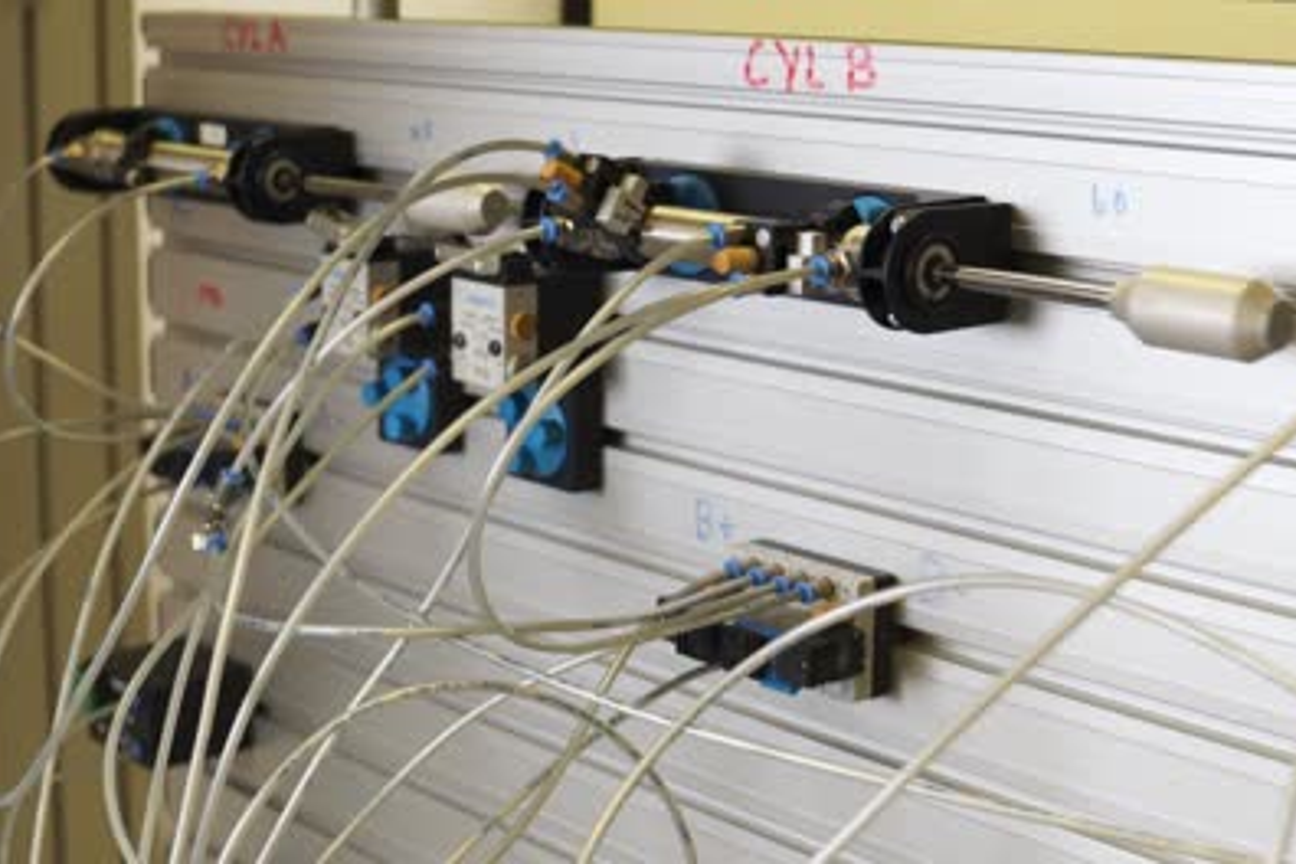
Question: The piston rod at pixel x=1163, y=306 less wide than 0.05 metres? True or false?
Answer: True

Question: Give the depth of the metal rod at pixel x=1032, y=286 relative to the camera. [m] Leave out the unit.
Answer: 1.26

